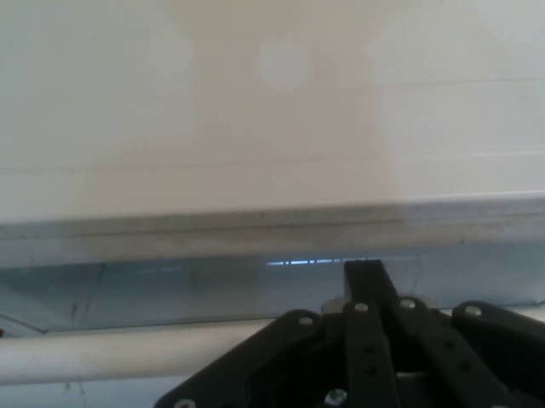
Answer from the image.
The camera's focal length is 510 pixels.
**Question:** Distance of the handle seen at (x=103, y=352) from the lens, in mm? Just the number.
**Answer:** 185

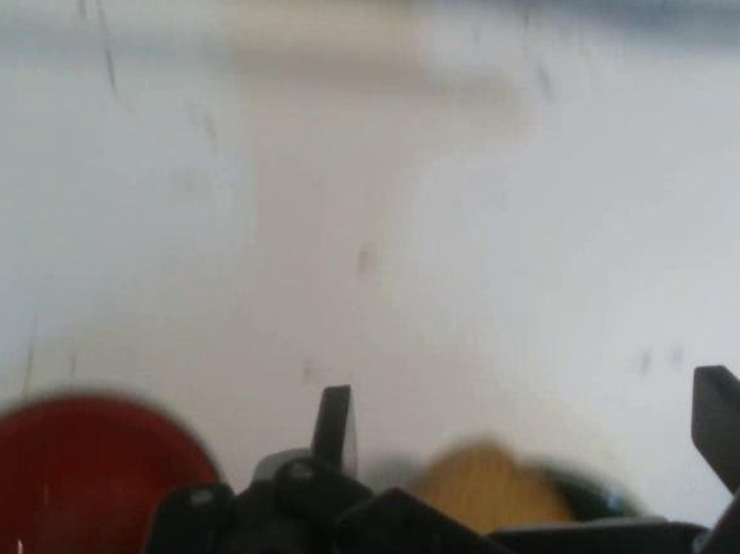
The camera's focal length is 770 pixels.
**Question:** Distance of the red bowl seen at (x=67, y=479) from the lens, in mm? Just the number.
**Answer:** 356

